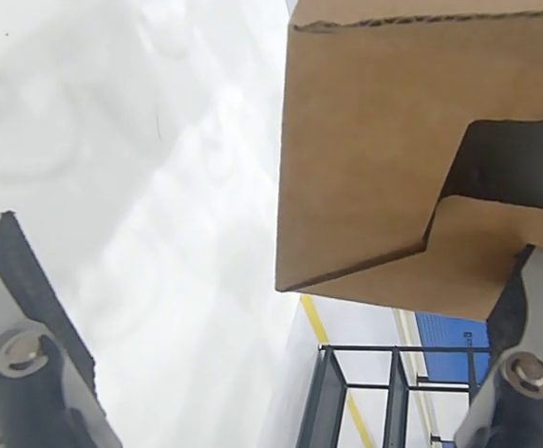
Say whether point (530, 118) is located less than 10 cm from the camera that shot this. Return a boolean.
true

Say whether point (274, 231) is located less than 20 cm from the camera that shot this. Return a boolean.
false

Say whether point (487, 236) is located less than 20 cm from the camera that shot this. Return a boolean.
true

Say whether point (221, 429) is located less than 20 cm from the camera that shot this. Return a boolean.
false

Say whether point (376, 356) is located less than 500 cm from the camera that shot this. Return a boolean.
true

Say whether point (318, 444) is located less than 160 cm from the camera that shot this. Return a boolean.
false

